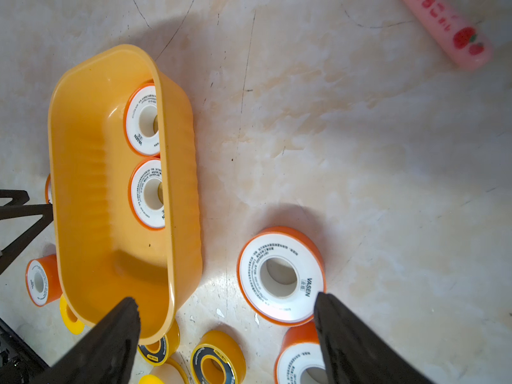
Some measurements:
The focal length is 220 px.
### If I'm looking into the lens and want the orange roll at x=282, y=275 moved next to the pink handle at x=449, y=36, do I move it to my left or right?
Left.

### Splitting the picture with one vertical line so the orange roll at x=282, y=275 and the pink handle at x=449, y=36 land on different sides, which side gets the orange roll at x=282, y=275: right or left?
Left.

